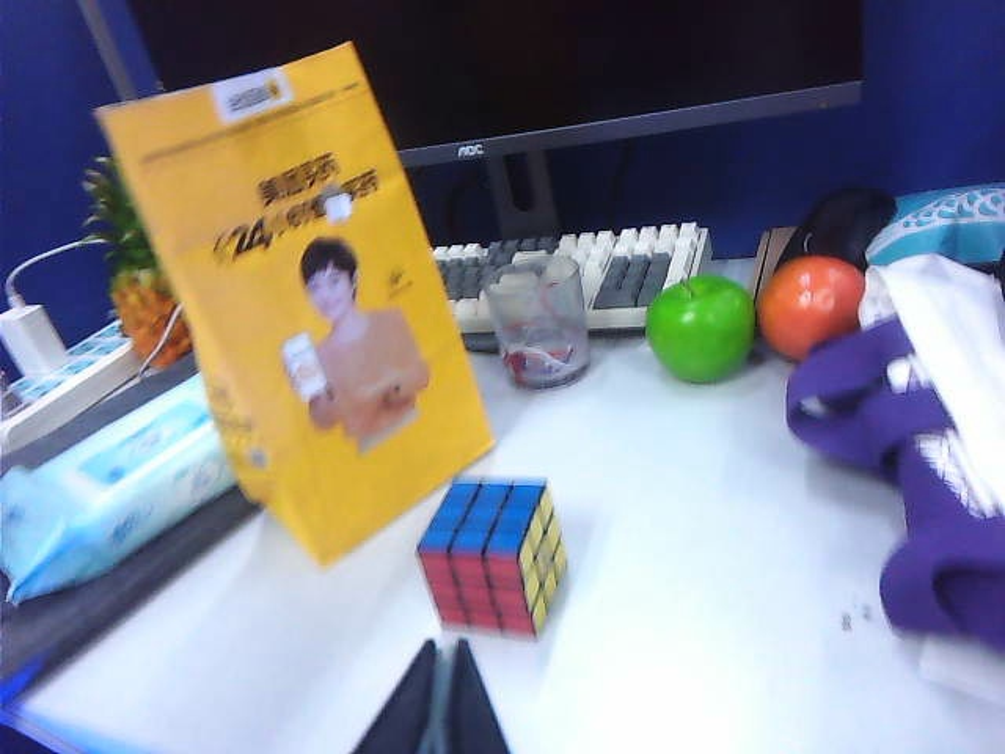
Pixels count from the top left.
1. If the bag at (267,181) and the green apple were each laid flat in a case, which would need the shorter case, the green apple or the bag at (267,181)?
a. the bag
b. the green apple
b.
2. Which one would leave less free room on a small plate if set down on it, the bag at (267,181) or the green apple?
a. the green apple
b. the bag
b.
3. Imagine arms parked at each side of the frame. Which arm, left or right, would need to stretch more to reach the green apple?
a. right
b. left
b.
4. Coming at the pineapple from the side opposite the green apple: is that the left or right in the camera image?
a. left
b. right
a.
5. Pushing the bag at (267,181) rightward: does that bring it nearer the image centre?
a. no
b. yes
b.
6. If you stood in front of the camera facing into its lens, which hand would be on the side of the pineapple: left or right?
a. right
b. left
a.
